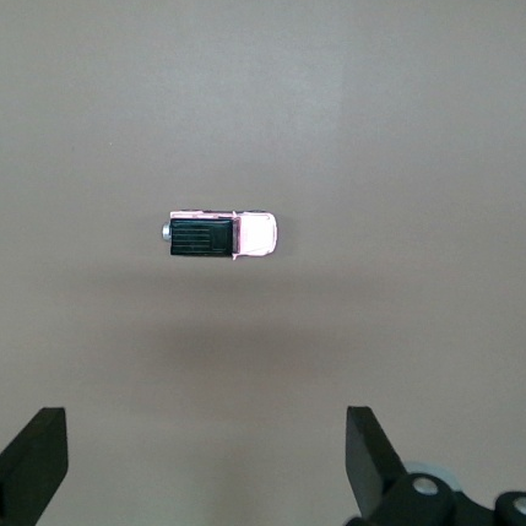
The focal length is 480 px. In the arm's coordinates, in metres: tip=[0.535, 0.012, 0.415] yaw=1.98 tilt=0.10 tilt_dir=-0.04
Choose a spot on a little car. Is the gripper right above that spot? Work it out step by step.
Little car: pixel (236, 234)
Spot straight below the gripper: (243, 232)
Error right in the picture ≈ -0.008 m
Error up in the picture ≈ -0.001 m
Picture right, in the arm's axes = (cos(yaw), sin(yaw)) = (cos(1.98), sin(1.98)) = (-0.398, 0.917)
Picture up, in the arm's axes = (-sin(yaw), cos(yaw)) = (-0.917, -0.398)
Move = error right * picture right + error up * picture up = -0.008 * (-0.398, 0.917) + (-0.001) * (-0.917, -0.398) = (0.004, -0.007) m
Target = tip + move = (0.535, 0.012) + (0.004, -0.007) = (0.539, 0.005) m
Distance to move = sqrt(0.004^2 + (-0.007)^2) = 0.008 m
Lined up (within 0.02 m)? 0.008 < 0.02, so yes
